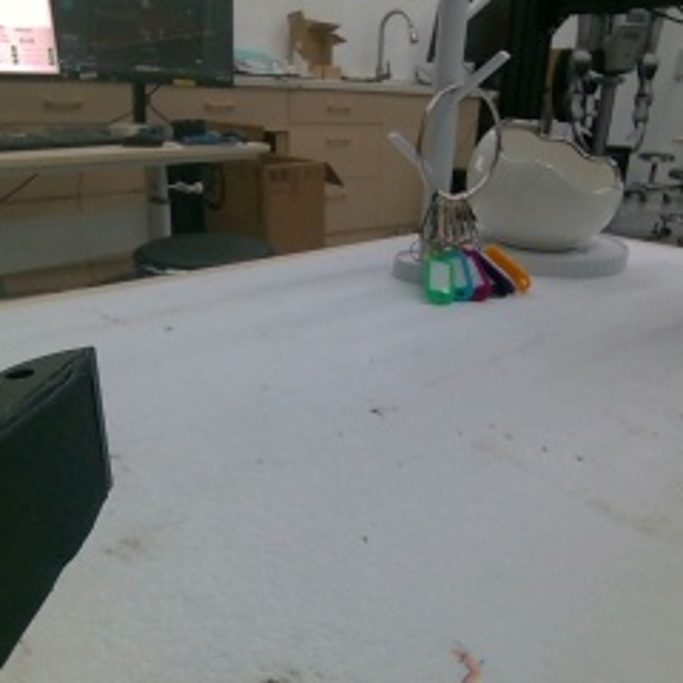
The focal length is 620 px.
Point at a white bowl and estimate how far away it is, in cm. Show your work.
Location: (544, 206)
Edge pixels: (469, 163), (605, 224)
Apparent size = sqrt((605 - 469)**2 + (224 - 163)**2) = 149 px
Real size ~ 12.7 cm
Depth = focal length * real size / apparent size = 620 * 12.7 / 149 = 52.8 cm
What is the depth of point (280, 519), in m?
0.212
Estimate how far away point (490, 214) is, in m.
0.543
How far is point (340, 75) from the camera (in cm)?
312.7
